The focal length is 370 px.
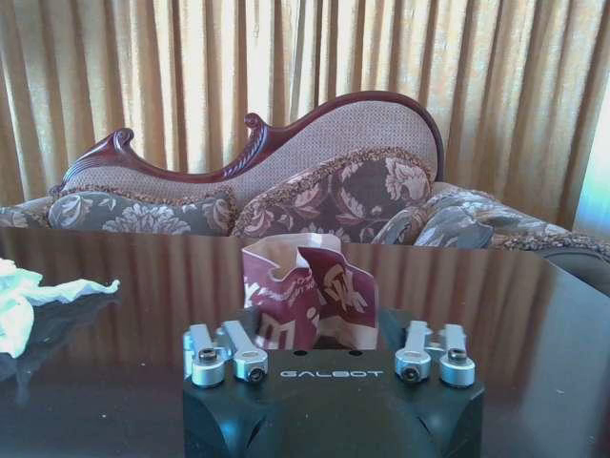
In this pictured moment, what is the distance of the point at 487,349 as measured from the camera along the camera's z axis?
0.246 metres

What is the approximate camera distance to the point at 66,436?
0.544ft

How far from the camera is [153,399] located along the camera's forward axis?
0.189 m

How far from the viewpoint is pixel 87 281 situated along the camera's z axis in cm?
28.6

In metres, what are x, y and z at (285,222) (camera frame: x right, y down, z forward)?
(-0.058, -0.029, 1.328)

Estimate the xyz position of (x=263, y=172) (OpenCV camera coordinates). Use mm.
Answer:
(-160, -246, 1564)

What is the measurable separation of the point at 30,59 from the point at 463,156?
241.4 cm

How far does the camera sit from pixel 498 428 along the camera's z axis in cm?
18.0

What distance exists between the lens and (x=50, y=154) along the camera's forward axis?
2.121 m

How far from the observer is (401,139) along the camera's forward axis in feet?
4.842

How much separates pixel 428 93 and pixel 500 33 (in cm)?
46.0

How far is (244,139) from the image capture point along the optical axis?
2.085 m

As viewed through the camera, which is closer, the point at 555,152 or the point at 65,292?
the point at 65,292

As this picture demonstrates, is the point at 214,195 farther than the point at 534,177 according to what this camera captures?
No

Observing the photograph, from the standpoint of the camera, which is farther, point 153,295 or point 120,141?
point 120,141

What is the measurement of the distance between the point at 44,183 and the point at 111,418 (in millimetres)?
2478

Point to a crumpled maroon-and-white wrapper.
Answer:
(311, 301)

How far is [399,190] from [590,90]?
1.482 metres
